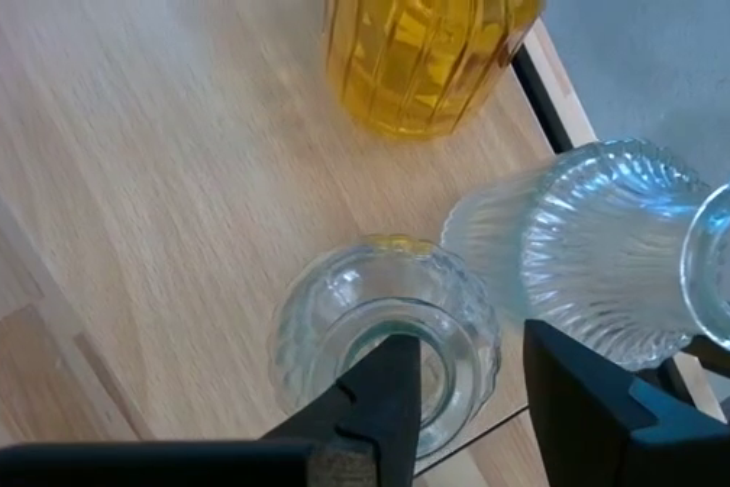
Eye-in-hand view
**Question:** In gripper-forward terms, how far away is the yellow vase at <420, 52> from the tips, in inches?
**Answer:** Estimated 1.3 in.

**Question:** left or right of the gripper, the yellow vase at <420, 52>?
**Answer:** Should be left.

